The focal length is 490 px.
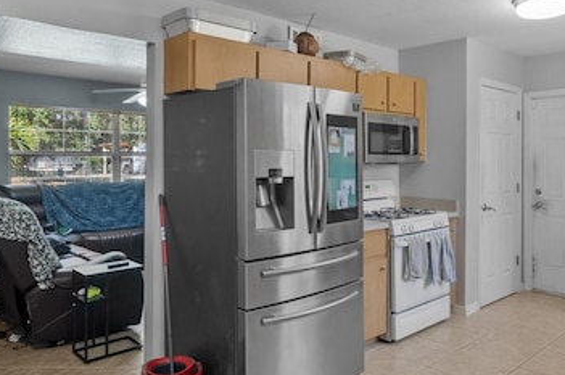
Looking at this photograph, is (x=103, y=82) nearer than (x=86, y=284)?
No

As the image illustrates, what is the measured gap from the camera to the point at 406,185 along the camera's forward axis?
15.7ft

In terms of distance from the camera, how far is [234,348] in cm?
260

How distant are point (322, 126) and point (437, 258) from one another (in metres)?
1.74

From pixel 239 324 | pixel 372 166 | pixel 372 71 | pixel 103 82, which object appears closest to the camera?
pixel 239 324

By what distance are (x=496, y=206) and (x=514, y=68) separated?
4.80 ft

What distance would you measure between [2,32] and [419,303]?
3.47 m

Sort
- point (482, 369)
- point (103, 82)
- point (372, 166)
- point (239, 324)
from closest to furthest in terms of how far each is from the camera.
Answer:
point (239, 324) → point (482, 369) → point (372, 166) → point (103, 82)

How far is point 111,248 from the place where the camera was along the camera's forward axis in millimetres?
5575

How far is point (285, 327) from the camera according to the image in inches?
105

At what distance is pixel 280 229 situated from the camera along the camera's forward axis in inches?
105

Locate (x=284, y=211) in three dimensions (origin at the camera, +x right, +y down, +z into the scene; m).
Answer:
(0.02, 0.13, 2.70)

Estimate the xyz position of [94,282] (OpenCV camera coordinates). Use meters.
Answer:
(-1.34, 0.68, 3.66)

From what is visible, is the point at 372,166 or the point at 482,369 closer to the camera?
the point at 482,369

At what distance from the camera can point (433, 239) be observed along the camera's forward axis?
3.90 m

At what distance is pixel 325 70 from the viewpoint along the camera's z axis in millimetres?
3537

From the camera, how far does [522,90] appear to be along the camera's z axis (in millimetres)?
4965

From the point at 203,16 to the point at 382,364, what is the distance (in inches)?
101

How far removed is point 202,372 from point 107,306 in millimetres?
1295

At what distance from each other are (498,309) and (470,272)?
0.49 m

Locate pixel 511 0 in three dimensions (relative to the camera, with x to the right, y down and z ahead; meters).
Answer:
(1.56, -1.27, 3.19)

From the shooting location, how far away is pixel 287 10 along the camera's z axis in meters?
3.52
